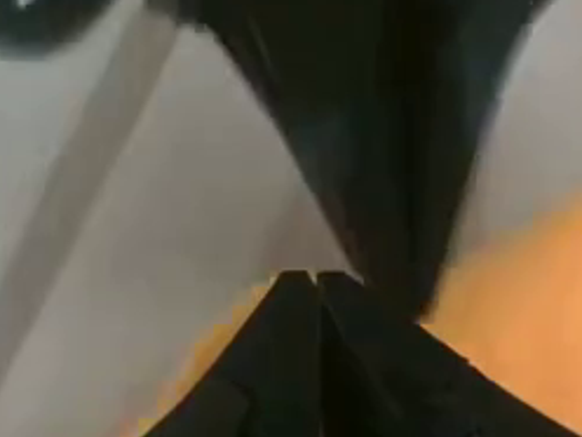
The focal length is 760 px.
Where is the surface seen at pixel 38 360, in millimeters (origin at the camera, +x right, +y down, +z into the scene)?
(-53, 30, 159)

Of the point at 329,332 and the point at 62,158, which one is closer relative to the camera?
the point at 329,332

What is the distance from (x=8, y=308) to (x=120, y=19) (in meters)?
0.09

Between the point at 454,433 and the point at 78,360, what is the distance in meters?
0.11

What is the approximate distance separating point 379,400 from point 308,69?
61 mm

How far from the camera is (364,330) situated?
0.09m

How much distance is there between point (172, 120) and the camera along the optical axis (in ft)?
0.64

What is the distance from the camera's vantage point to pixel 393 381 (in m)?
0.07

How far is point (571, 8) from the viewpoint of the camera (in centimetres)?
23.0

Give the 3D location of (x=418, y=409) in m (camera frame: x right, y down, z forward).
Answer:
(0.011, 0.016, 0.068)

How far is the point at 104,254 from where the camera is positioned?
173 mm

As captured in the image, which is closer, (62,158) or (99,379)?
(99,379)

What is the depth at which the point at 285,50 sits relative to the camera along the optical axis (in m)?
0.12

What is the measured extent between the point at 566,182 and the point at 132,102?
0.370ft

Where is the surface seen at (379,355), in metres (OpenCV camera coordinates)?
(0.009, 0.014, 0.079)

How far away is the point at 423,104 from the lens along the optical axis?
0.12m

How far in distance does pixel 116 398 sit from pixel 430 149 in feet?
0.27

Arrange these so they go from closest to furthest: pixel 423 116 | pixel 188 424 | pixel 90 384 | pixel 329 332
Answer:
pixel 188 424 → pixel 329 332 → pixel 423 116 → pixel 90 384

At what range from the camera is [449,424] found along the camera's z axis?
0.07 meters

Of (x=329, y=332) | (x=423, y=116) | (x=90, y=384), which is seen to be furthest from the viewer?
(x=90, y=384)

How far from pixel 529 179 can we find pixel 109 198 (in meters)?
0.10

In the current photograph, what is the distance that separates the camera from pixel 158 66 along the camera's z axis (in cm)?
20.3
